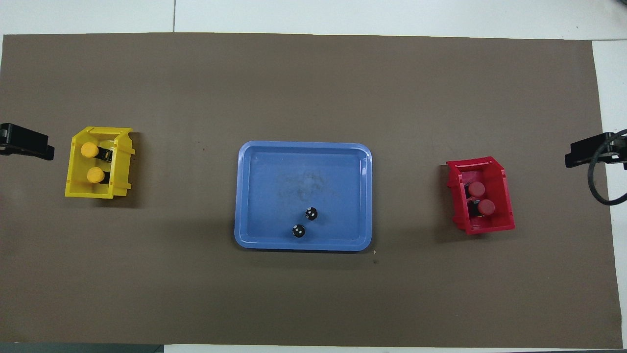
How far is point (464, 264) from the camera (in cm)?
83.3
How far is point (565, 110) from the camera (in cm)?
87.8
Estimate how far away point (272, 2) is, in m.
0.916
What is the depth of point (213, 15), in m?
0.912
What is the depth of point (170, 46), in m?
0.890
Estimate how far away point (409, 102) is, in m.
0.882
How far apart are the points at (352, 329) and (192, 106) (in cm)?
69.5
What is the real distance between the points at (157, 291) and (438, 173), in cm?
75.5
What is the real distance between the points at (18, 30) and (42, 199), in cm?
47.7
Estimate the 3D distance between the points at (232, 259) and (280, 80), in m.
0.477
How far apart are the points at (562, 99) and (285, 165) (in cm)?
74.9
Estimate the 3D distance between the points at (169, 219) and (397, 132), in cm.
62.3
